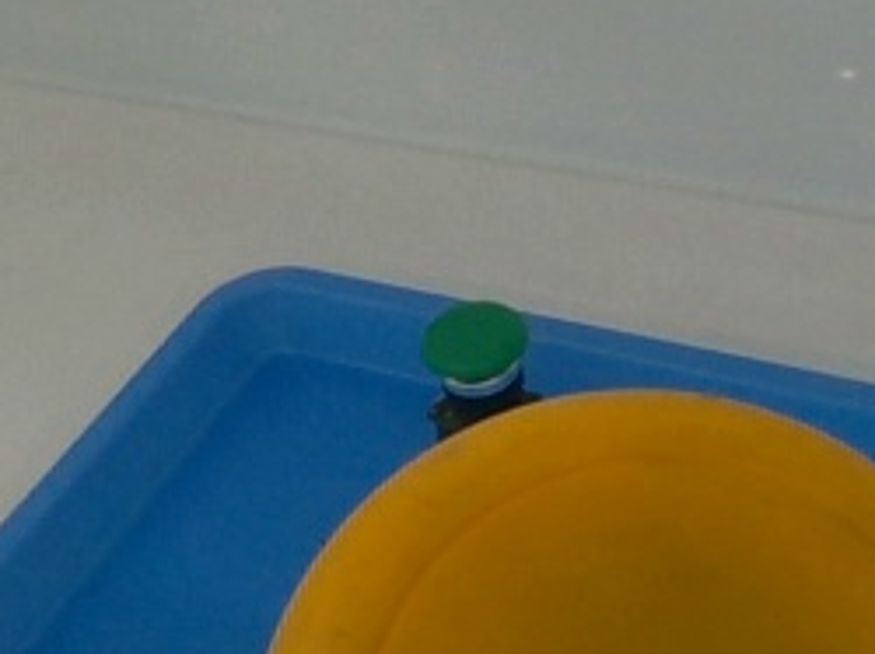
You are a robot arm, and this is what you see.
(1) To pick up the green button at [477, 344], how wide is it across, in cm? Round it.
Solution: It measures about 3 cm.
